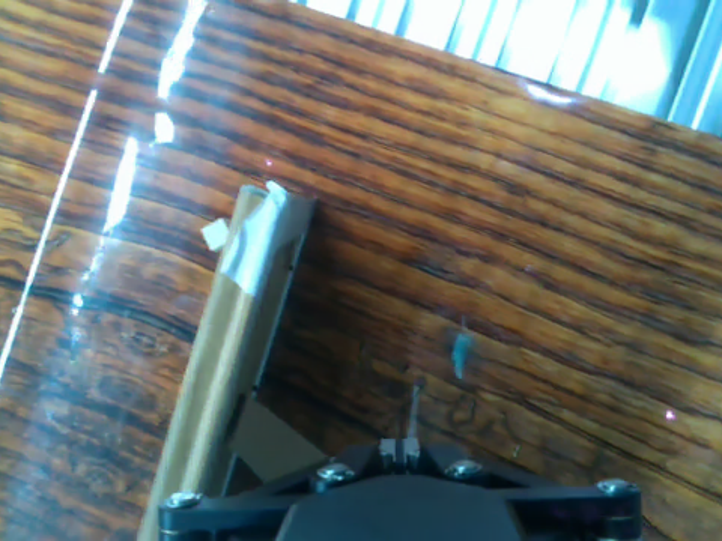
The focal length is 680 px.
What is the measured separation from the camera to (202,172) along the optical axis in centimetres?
55.6

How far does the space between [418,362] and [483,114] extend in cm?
20.1

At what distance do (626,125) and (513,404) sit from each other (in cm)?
23.2

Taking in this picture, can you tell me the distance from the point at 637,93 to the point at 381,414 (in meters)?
0.317

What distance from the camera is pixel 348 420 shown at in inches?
21.79

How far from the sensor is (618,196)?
0.503 m

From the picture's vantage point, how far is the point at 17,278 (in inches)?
23.24

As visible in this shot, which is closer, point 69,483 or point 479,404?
point 479,404

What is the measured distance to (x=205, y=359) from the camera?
16.34 inches

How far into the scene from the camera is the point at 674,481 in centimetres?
51.3

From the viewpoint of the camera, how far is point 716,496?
1.670 feet

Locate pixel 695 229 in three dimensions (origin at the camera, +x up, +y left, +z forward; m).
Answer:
(0.031, -0.252, 0.496)

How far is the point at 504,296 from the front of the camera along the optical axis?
52.4 cm

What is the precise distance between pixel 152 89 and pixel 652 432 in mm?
476

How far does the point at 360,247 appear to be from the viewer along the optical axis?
0.540 meters

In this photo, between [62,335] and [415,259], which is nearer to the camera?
[415,259]

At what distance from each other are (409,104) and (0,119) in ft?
1.101

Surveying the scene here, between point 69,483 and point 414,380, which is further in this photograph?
point 69,483

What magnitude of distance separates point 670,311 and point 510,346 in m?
0.123

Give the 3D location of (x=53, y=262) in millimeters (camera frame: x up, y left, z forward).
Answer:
(7, 252, 584)

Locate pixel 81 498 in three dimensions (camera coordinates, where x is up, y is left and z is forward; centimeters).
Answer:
(-19.2, 23.4, 59.7)
